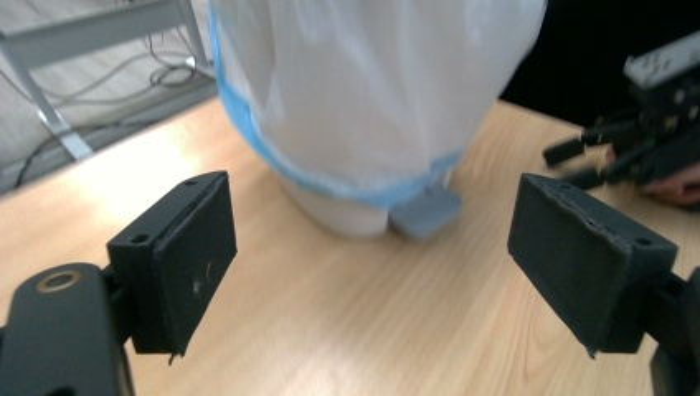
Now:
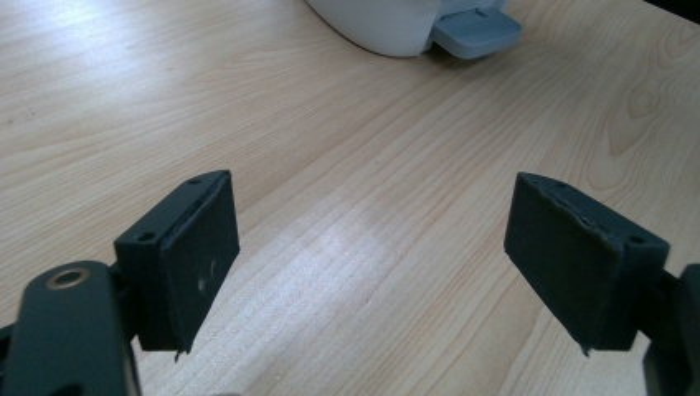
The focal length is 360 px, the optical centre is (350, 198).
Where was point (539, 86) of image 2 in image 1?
[487, 241]
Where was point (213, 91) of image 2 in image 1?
[220, 305]
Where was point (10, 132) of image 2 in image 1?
hidden
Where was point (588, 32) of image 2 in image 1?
[527, 170]
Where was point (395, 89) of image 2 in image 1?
[366, 272]
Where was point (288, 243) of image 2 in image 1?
out of view
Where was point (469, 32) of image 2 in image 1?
[418, 215]
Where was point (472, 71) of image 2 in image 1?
[430, 238]
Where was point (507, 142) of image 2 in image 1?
[463, 310]
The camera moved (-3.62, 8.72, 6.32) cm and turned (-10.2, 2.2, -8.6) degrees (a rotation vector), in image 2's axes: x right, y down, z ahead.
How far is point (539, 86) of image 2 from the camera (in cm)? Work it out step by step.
Match in image 1: (487, 241)
Lens distortion: small
Corrected for the turn = (487, 241) rotated by (10.2, -2.2, 8.6) degrees = (467, 195)
Parallax in y = 195 - 86 = 109 px
Pixels from centre = 195 - 198 = -3 px
Depth = (focal length * move down - pixels from centre * move ahead) / parallax = (360 * 8.72 - (-3) * 6.32) / 109 = (3139.2 - (-18.96)) / 109 = 3158.16 / 109 = 29.0 cm
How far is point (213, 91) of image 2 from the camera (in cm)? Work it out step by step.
Match in image 1: (220, 305)
Lens distortion: small
Corrected for the turn = (220, 305) rotated by (10.2, -2.2, 8.6) degrees = (199, 218)
Parallax in y = 218 - 91 = 127 px
Pixels from centre = 218 - 198 = 20 px
Depth = (focal length * move down - pixels from centre * move ahead) / parallax = (360 * 8.72 - 20 * 6.32) / 127 = (3139.2 - 126.4) / 127 = 3012.8 / 127 = 23.7 cm
